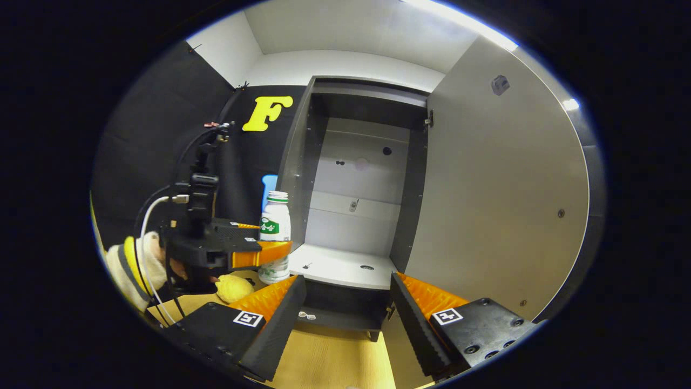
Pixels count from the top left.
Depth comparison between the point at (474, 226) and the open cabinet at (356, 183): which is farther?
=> open cabinet at (356, 183)
